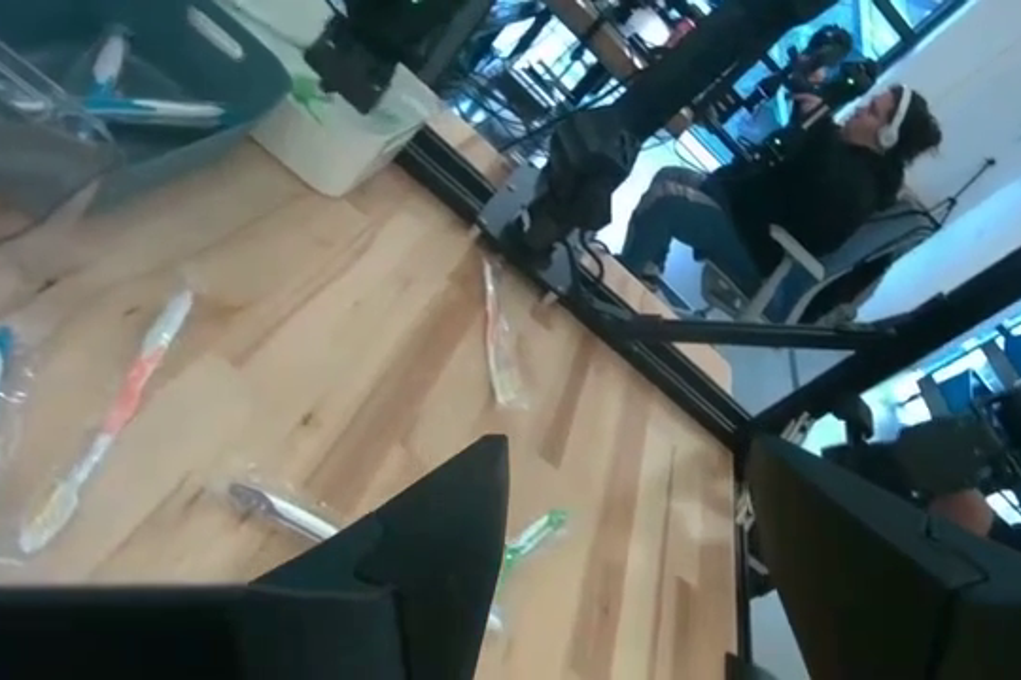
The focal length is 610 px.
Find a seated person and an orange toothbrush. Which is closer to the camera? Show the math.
Seated person: pixel (806, 170), depth ≈ 205.5 cm
Orange toothbrush: pixel (121, 410), depth ≈ 32.6 cm
Depths: 32.6 < 205.5
Answer: orange toothbrush
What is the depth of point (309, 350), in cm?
43.0
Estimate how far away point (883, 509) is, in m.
0.076
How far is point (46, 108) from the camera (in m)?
0.303
